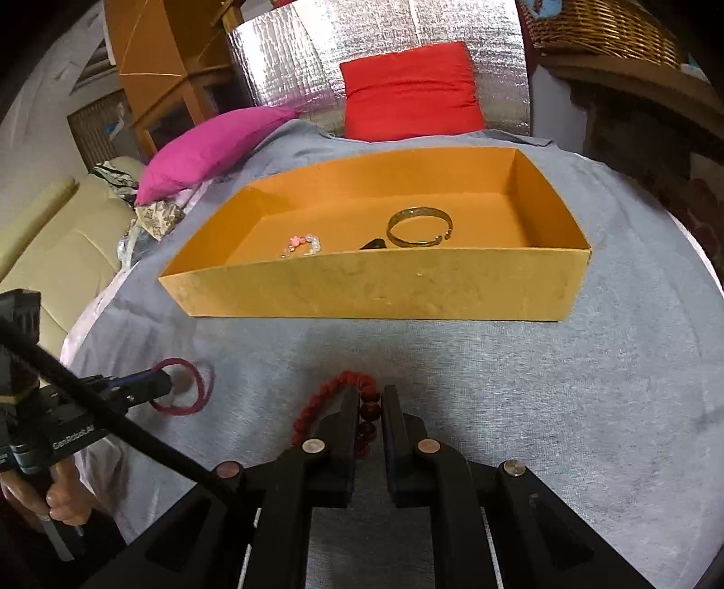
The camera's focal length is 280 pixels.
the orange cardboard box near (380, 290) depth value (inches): 7
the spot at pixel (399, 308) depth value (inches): 7
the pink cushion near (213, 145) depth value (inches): 17
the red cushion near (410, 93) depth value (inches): 23
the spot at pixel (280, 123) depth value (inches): 22
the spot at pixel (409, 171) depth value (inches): 11
